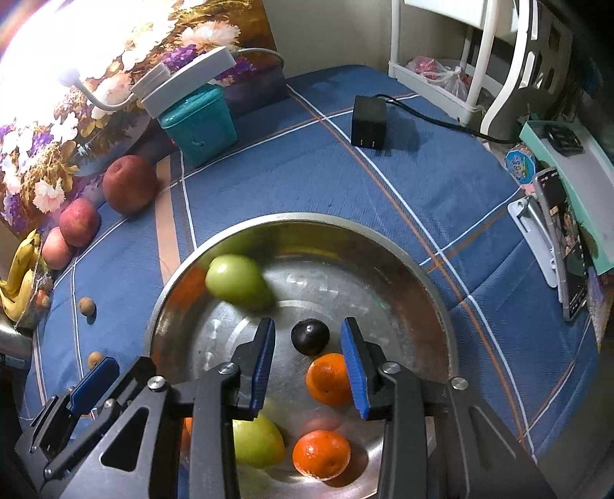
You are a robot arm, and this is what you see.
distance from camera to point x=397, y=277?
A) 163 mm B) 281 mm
A) 163 mm
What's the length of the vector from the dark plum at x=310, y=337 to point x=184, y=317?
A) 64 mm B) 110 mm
B) 110 mm
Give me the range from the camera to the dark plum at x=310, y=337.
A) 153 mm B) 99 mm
A) 153 mm
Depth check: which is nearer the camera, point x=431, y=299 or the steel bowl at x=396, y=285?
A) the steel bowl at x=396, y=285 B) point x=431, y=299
B) point x=431, y=299
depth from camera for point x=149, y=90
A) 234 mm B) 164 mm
B) 164 mm
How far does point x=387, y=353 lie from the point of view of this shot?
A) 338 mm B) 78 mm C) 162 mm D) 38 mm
C) 162 mm
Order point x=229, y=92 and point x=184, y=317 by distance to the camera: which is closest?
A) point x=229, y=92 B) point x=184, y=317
B) point x=184, y=317
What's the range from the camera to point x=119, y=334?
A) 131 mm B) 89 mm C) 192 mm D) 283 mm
C) 192 mm
